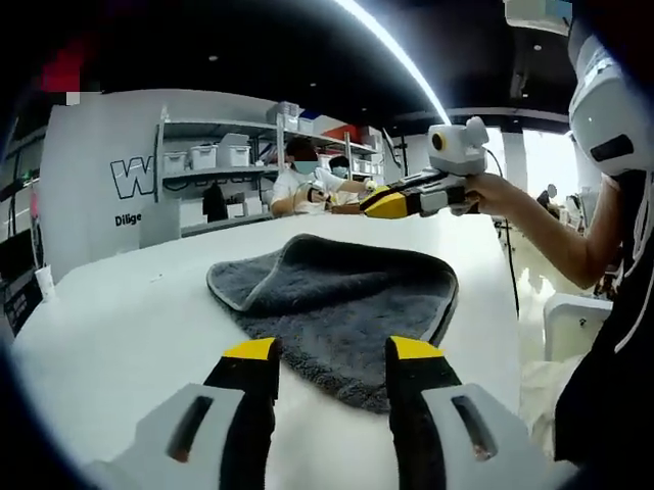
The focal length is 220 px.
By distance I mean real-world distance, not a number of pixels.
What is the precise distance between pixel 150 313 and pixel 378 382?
0.326m

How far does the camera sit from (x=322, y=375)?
14.7cm

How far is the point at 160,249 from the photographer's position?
0.700 m

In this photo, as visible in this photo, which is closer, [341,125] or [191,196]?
[191,196]

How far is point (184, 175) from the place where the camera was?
1.816 meters

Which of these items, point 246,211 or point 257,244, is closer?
point 257,244

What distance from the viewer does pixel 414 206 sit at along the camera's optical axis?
25.7cm

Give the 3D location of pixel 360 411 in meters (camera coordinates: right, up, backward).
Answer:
(0.021, -0.116, -0.116)

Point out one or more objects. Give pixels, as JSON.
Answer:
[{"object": "white table", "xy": [133, 316]}]

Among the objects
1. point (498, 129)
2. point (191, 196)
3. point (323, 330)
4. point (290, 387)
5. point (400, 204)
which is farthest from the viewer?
point (498, 129)

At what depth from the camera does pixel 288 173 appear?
69.66 inches

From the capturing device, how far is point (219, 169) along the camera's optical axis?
209.7cm

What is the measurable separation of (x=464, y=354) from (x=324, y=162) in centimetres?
361.8

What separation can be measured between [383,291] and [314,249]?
11.5 cm

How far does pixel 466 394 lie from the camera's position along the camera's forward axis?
0.048 meters

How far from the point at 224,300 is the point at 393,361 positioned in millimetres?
253

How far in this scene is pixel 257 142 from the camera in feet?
10.366

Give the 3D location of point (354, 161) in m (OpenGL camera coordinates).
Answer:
(0.535, 1.859, -4.605)
